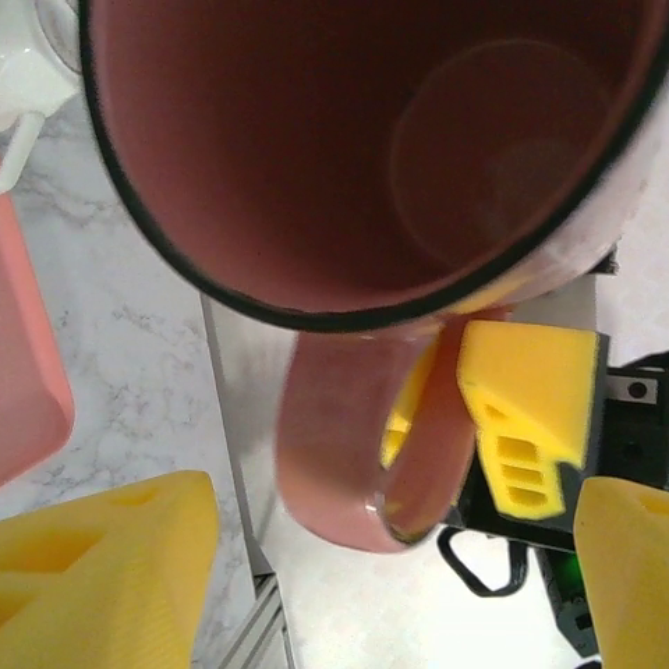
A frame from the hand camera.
Operator: Is the pink tray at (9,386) left or right of the robot hand?
Robot: Left.
Operator: For a straight-on approach to the white mug, what lateral and vertical repositioning does the gripper need first?
Robot: 203 millimeters left / 56 millimeters up.
Operator: How far in the gripper's pointing direction does the pink tray lie beyond the fingertips?
Robot: 220 millimeters.
Operator: What's the forward offset of the white mug from the fingertips along the tool axis?
Robot: 247 millimeters.
